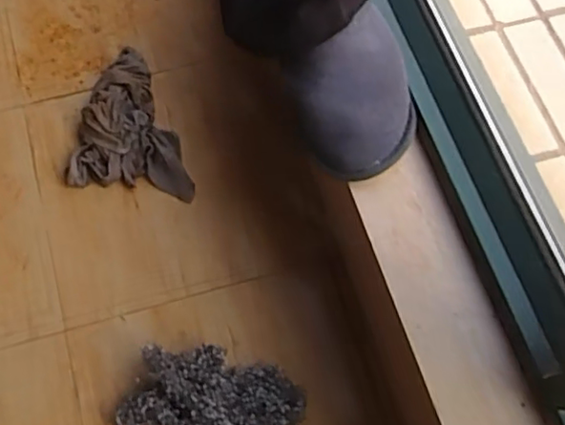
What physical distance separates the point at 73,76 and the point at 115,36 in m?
0.077

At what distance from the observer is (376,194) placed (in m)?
0.548

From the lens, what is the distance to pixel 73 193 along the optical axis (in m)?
0.704

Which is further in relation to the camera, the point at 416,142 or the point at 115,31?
the point at 115,31

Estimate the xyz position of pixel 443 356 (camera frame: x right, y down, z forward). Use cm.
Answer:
(12.9, 11.6, 49.7)

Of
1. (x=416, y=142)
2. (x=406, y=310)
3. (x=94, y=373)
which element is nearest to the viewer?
(x=406, y=310)

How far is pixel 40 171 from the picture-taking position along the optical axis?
71.3 centimetres

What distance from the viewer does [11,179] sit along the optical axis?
708 millimetres

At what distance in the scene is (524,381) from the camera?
19.52 inches

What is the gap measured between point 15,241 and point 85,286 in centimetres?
10.1

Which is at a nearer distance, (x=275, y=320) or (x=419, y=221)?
(x=419, y=221)

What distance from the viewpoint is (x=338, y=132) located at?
542 millimetres

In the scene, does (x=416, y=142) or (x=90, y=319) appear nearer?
(x=416, y=142)

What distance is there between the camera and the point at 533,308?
500 millimetres

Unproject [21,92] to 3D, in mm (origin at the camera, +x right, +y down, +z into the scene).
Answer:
(-331, -153, 755)

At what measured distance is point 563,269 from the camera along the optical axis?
1.625 ft

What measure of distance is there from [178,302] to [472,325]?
0.310 meters

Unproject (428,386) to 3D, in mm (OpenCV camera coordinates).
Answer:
(116, 138, 492)

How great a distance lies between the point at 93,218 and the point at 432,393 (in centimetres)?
41.9

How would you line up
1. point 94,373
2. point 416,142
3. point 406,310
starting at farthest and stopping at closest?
point 94,373 > point 416,142 > point 406,310

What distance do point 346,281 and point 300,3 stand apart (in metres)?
0.308

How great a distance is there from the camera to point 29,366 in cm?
62.6

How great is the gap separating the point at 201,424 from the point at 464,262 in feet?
0.934
